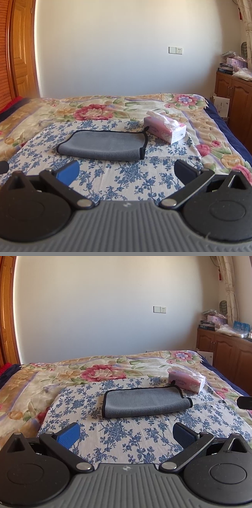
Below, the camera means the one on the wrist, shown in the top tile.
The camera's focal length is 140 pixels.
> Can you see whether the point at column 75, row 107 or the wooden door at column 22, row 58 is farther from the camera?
The wooden door at column 22, row 58 is deeper.
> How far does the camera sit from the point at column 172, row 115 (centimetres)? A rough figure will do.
It's 77 centimetres away.
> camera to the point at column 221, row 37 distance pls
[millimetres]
Roughly 1296 millimetres from the viewpoint.
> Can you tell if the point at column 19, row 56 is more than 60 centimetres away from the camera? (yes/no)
Yes.
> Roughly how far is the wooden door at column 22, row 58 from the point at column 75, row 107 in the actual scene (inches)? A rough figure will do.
They're about 54 inches apart.
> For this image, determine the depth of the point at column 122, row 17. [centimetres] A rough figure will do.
It's roughly 138 centimetres from the lens.
